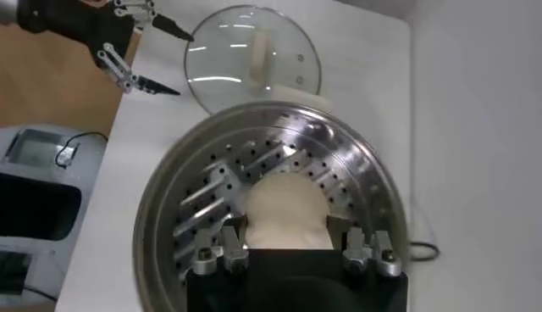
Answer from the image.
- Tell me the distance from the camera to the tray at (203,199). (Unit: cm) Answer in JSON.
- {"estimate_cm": 35.5}
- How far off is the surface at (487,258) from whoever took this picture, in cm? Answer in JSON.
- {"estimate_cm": 39.4}
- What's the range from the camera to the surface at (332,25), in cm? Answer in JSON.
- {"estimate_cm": 64.8}
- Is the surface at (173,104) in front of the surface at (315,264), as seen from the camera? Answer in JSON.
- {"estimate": false}
